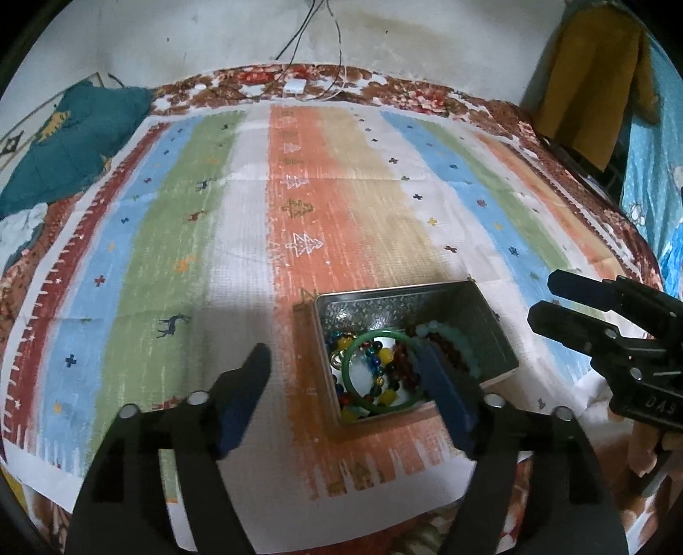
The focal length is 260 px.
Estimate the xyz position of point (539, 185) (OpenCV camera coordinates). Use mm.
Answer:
(590, -296, 599)

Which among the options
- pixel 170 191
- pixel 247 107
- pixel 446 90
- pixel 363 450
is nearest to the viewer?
pixel 363 450

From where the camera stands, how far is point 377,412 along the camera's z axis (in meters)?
0.185

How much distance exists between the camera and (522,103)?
932mm

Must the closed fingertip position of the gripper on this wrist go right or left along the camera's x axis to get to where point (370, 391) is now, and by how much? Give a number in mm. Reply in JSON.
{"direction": "right", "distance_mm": 21}

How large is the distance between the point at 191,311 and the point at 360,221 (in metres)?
0.229

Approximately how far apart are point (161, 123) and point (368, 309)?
77.5 cm

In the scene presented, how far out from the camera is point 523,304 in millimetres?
284

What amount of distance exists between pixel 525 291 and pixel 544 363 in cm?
10.7

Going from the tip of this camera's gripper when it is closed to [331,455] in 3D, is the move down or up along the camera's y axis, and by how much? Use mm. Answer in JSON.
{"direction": "down", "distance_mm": 93}

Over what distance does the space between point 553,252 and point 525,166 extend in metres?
0.500

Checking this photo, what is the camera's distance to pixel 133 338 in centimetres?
18.6

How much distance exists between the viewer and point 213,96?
61.1 centimetres

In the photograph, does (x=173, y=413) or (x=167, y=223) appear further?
(x=167, y=223)

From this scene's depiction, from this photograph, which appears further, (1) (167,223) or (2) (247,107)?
(2) (247,107)

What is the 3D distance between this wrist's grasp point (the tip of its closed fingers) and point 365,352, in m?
0.101

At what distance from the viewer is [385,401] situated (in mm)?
195

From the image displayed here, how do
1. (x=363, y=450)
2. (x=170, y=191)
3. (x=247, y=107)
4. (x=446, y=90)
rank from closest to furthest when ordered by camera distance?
(x=363, y=450)
(x=170, y=191)
(x=247, y=107)
(x=446, y=90)

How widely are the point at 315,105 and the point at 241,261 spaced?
23.15 inches

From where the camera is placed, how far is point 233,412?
0.071 m

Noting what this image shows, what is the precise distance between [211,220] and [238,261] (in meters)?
0.087

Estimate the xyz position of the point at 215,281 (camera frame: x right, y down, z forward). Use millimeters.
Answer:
(-133, 0, 244)

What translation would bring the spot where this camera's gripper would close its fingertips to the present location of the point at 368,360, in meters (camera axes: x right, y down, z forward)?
(0.019, 0.034, 0.091)

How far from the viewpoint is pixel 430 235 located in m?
0.341

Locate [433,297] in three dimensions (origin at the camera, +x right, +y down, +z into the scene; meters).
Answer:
(0.073, 0.013, 0.211)

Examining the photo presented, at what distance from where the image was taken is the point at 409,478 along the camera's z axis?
0.154 meters

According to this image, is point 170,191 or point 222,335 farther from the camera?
point 170,191
